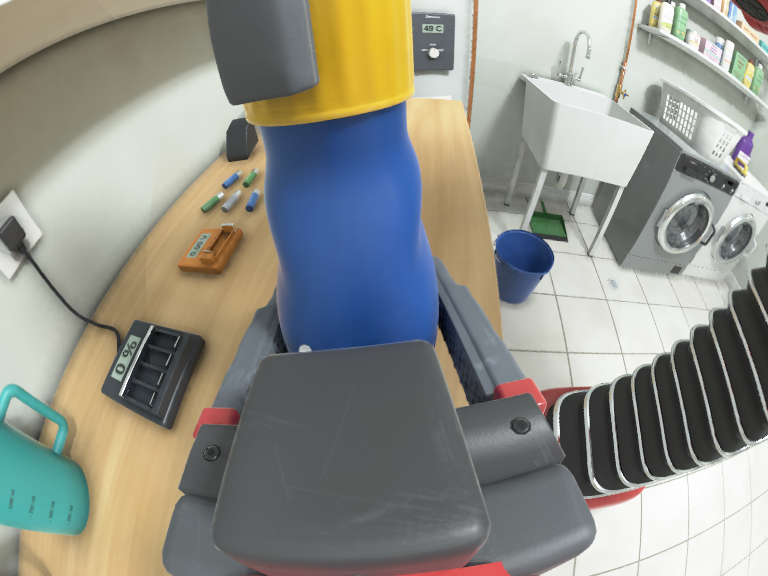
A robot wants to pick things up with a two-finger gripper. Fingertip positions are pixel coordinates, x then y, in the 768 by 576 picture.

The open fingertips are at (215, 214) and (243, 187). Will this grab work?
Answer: No

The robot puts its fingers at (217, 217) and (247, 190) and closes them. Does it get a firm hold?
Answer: Yes

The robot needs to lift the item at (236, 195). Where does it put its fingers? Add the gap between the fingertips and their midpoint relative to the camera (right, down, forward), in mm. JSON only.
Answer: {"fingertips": [[216, 219], [248, 188]], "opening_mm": 89, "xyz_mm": [-259, -146, 463]}

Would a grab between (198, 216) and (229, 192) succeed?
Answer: Yes

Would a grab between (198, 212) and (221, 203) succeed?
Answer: No

